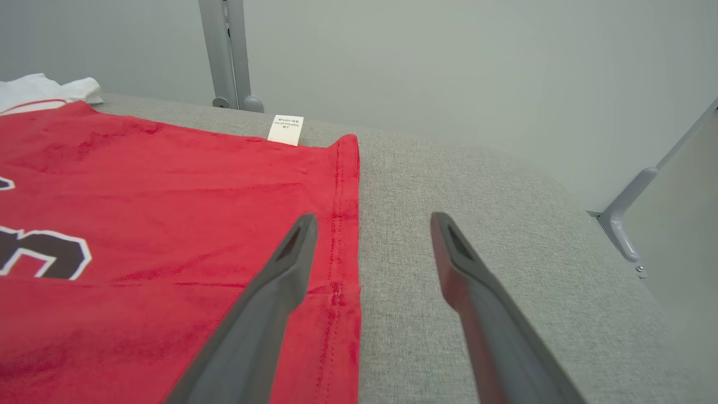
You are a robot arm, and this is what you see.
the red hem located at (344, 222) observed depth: 19.7 centimeters
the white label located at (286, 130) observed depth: 26.3 centimeters
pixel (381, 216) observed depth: 22.1 centimeters
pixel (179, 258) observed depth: 16.2 centimeters
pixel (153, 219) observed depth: 17.8 centimeters
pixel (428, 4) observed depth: 49.0 centimeters
